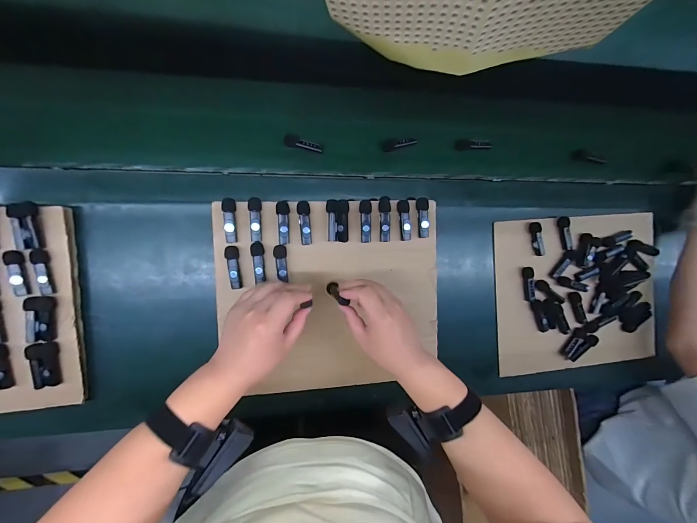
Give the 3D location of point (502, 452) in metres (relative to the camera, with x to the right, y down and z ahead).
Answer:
(0.166, 0.206, 0.332)

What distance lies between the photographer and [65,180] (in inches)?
18.33

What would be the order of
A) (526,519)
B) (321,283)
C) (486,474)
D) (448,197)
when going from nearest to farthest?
(526,519) → (486,474) → (321,283) → (448,197)

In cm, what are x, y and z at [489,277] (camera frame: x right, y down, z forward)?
(26.4, 2.9, 57.6)

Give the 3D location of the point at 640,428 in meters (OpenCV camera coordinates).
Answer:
(0.674, 0.386, 0.710)

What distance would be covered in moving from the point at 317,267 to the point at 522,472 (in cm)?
34.7

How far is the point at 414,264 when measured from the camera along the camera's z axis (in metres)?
0.508

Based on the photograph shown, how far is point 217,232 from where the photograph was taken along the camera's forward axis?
0.452m

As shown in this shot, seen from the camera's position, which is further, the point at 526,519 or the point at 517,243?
the point at 517,243

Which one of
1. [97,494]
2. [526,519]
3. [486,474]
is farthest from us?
[486,474]

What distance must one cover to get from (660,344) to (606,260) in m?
0.220

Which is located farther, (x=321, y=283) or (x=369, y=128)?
(x=369, y=128)

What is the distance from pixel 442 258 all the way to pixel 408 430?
0.984 feet

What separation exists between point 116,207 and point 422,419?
0.533 m

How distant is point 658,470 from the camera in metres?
0.671

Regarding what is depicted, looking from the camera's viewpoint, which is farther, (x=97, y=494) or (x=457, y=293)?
(x=457, y=293)

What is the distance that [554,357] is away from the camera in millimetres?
600

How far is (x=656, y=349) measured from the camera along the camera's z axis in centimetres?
63.9

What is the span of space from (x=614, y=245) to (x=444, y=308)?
362 millimetres

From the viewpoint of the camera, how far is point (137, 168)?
19.22 inches

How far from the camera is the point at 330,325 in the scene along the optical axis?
1.523 feet

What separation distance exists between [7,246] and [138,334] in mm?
210

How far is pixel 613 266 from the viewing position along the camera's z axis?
600 millimetres
